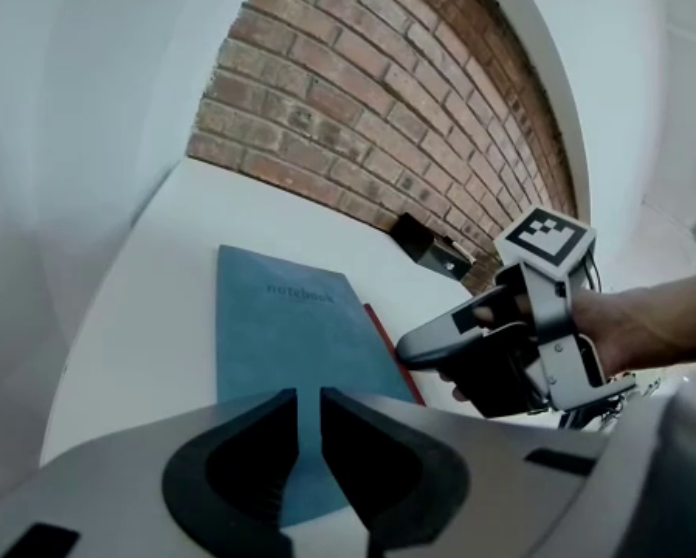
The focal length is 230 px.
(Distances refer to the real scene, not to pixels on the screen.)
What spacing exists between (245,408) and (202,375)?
2.33 inches

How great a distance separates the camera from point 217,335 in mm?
132

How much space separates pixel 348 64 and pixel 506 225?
905 mm

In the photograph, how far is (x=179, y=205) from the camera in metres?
0.22

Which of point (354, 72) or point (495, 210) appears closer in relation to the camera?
point (354, 72)

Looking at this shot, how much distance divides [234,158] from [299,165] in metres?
0.14

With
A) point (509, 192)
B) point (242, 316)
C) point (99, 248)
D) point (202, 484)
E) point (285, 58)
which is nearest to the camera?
point (202, 484)

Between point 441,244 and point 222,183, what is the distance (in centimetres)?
54.1

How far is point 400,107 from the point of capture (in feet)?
1.52

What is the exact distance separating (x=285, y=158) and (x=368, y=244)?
0.25 m

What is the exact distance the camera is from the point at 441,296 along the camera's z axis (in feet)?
1.64

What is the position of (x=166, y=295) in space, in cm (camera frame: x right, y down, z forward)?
(-12.6, 1.2, 13.4)

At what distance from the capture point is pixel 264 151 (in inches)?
16.17

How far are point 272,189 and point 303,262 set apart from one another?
9.72 inches

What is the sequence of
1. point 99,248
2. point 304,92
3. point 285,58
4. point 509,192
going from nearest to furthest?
point 99,248, point 285,58, point 304,92, point 509,192

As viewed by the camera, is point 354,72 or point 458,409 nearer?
point 458,409

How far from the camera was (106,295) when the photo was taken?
10.2 cm

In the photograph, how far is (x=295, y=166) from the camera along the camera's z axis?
0.46 m

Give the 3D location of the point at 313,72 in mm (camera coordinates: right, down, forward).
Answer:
(-48, -390, 352)

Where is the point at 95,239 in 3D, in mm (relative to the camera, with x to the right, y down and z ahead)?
(-270, -43, 163)

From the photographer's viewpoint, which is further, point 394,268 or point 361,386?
point 394,268

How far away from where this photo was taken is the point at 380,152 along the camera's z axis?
1.697ft

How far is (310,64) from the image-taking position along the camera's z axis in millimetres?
339
